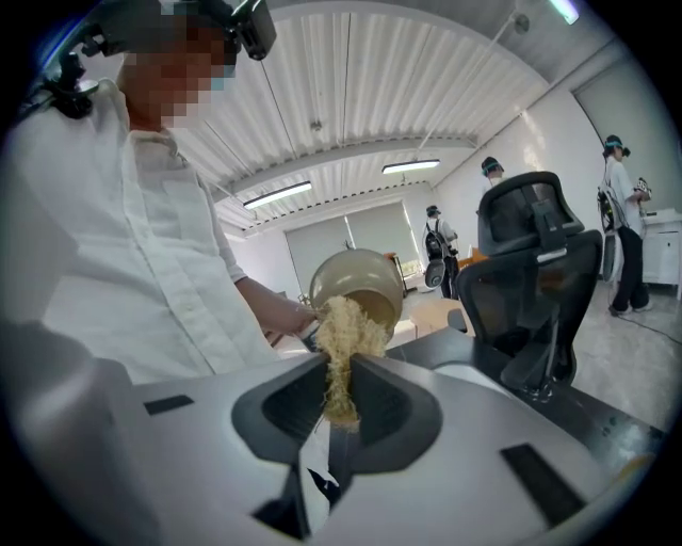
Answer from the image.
Question: Where in the image do you see a bowl, and how far from the camera (in feet)? Don't guess: give "unknown" if it isn't shown.
Answer: x=359, y=282, 0.5 ft

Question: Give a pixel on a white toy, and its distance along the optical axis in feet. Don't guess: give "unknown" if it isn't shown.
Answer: unknown

